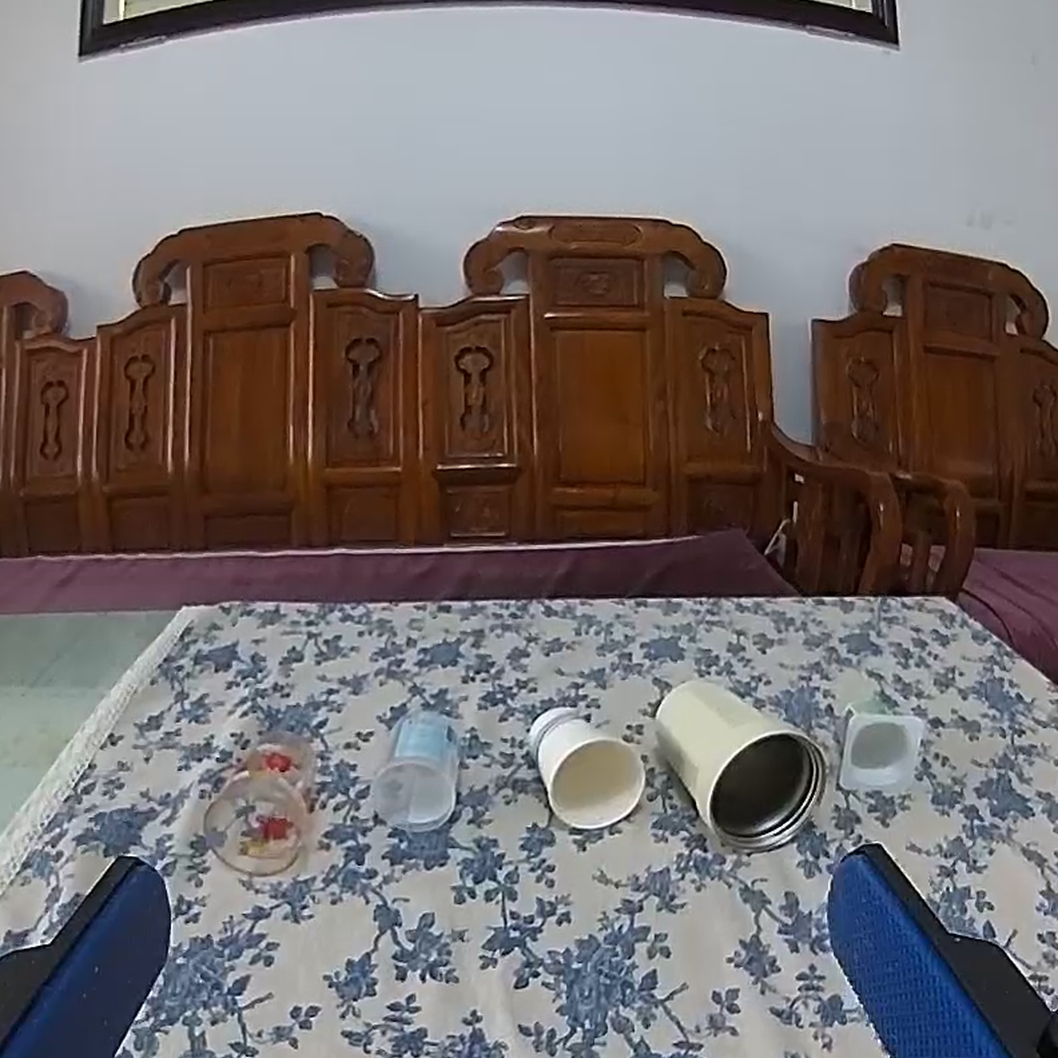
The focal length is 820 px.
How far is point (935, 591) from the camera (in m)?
1.101
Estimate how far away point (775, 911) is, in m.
0.479
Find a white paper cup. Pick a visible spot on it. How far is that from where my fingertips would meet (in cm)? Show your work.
Where the fingertips would meet: at (500, 841), depth ≈ 13.1 cm
White paper cup: at (595, 771), depth ≈ 56.5 cm
Forward = object depth - fingertip depth = 56.5 - 13.1 = 43.4 cm
Right of the fingertips ≈ 6.5 cm
Down from the fingertips ≈ 6.6 cm
Straight-line distance = sqrt(forward^2 + right^2 + down^2) = sqrt(43.4^2 + 6.5^2 + 6.6^2) = 44.4 cm
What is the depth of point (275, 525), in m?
1.596
